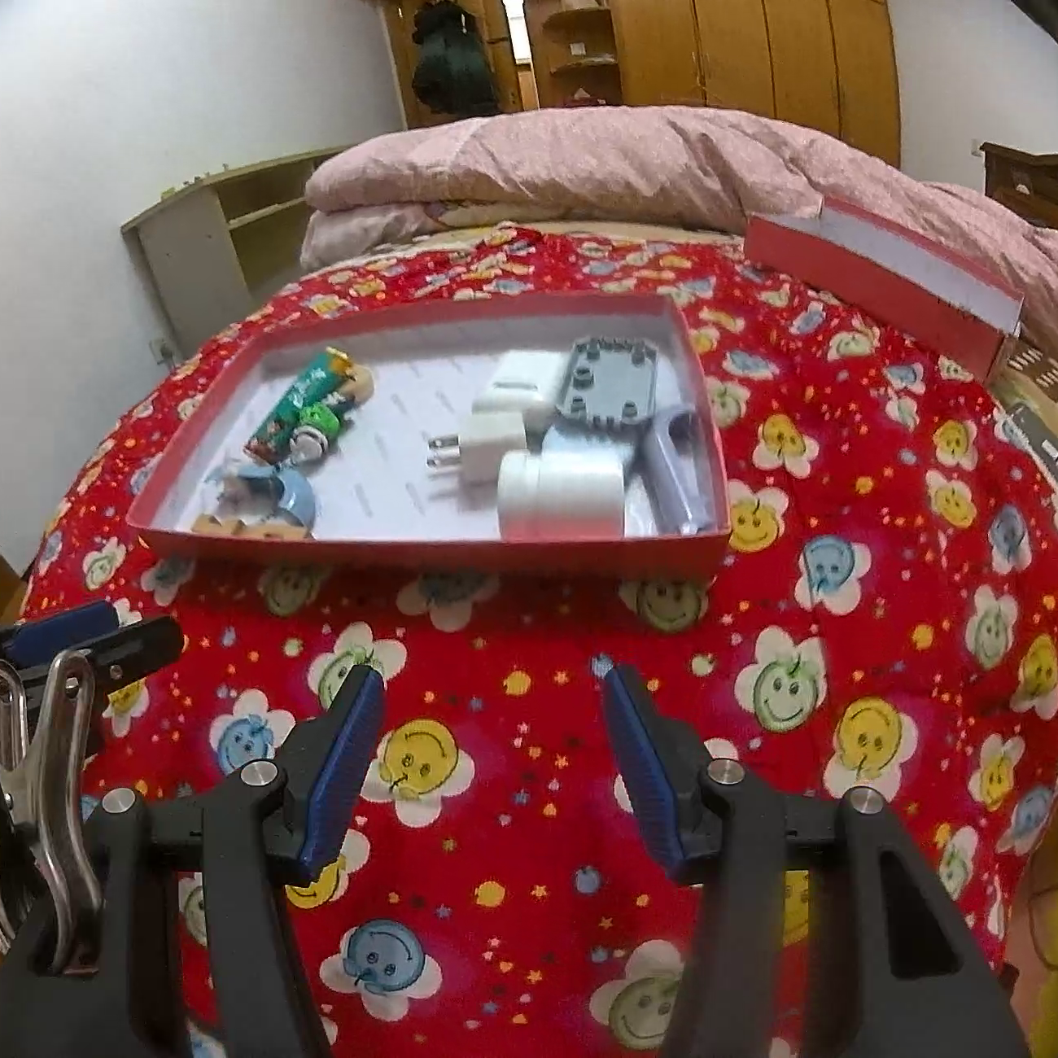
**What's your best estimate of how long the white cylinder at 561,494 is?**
4.3 centimetres

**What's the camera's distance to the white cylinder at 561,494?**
16.7 centimetres

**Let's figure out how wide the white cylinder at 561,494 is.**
3.0 centimetres

